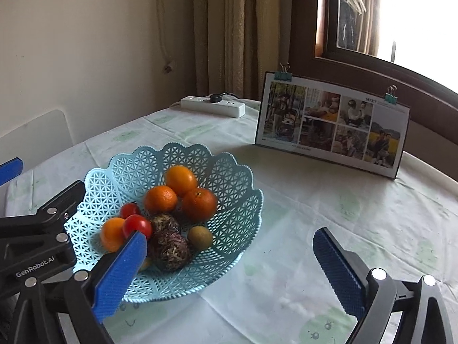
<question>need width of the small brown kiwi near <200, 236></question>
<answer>0.023 m.</answer>
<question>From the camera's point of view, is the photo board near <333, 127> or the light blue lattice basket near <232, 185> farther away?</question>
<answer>The photo board.</answer>
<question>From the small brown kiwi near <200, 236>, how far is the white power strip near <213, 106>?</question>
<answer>0.412 m.</answer>
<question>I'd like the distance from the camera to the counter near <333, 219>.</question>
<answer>0.242 m.</answer>
